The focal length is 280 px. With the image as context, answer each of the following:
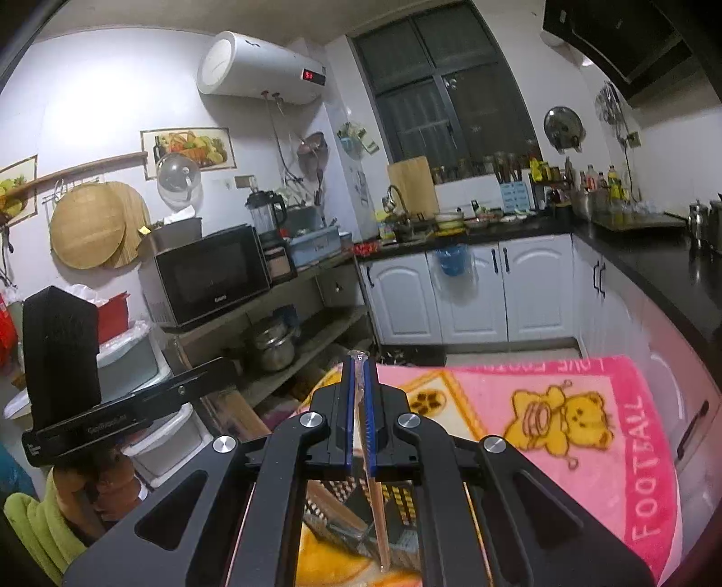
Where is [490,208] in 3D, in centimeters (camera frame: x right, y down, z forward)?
(84.5, -56.5, 157.1)

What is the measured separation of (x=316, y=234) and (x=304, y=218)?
0.204 m

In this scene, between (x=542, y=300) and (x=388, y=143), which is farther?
(x=388, y=143)

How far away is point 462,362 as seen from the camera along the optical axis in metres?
1.530

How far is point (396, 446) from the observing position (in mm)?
72

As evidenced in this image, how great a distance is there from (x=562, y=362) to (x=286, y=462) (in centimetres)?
65.6

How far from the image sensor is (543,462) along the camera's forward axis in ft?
0.986

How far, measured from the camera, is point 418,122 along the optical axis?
1.850 metres

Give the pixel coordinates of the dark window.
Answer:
[447,95]

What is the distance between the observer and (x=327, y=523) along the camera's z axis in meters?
0.239

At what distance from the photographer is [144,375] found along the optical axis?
0.697 m

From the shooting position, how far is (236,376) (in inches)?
6.51

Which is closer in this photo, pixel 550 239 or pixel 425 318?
pixel 550 239

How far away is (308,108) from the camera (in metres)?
1.712

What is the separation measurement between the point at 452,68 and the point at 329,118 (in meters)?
1.050

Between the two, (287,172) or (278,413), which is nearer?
(278,413)

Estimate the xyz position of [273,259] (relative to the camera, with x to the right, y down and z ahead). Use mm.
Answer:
(-381, -169, 1195)

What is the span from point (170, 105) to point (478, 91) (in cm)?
202.9
